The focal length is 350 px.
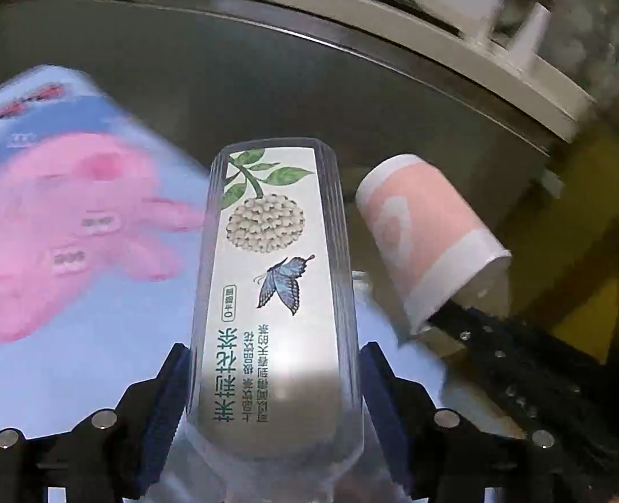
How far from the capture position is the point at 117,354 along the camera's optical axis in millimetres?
155

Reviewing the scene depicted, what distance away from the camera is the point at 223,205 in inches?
5.18

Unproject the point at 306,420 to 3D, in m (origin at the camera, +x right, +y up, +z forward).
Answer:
(0.000, -0.048, 0.092)

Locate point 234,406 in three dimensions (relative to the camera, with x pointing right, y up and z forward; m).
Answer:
(-0.021, -0.046, 0.095)

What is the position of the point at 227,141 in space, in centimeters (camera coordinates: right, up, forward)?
(-13.9, 19.2, 57.8)

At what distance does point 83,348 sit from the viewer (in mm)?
149

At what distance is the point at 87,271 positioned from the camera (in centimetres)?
17.4

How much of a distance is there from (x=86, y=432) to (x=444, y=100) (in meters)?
0.539

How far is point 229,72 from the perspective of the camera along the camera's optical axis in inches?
19.28

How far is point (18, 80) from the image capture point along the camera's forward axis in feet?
0.812

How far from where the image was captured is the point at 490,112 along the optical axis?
17.72 inches

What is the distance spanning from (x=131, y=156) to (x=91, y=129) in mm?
55

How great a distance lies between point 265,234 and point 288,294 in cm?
2.4

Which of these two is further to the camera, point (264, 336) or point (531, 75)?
point (531, 75)

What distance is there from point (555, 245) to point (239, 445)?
1.739 feet

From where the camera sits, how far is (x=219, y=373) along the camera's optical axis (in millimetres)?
100

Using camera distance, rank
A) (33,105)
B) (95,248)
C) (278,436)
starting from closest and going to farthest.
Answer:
1. (278,436)
2. (95,248)
3. (33,105)

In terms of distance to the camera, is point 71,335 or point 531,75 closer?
point 71,335

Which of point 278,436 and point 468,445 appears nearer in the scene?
point 468,445

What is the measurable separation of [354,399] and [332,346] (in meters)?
0.018

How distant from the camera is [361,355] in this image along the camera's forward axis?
11.2cm

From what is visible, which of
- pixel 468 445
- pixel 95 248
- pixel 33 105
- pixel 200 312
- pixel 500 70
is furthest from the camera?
pixel 500 70

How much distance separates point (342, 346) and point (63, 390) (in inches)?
5.49
